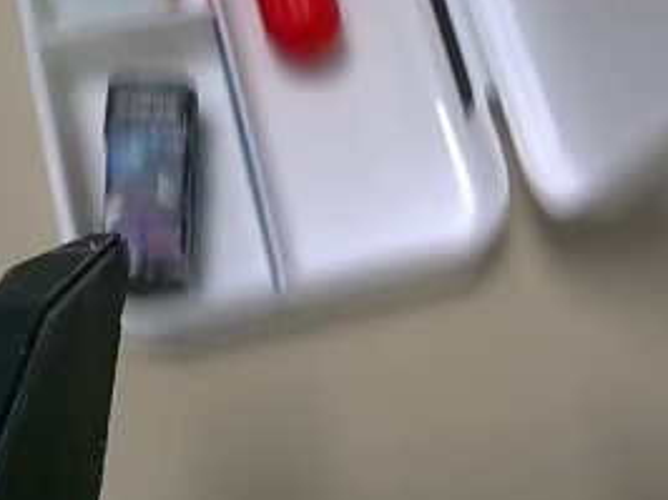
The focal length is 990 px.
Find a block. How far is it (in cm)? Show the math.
Location: (151, 174)
Edge pixels: (150, 81), (150, 295)
Size in pixels = 295 - 81 = 214 px
Real size ≈ 4.1 cm
Distance from the camera = focal length × real size / size in pixels = 990 × 4.1 / 214 = 19.0 cm
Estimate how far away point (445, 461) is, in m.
0.19
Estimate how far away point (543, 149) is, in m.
0.19
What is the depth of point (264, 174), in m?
0.20
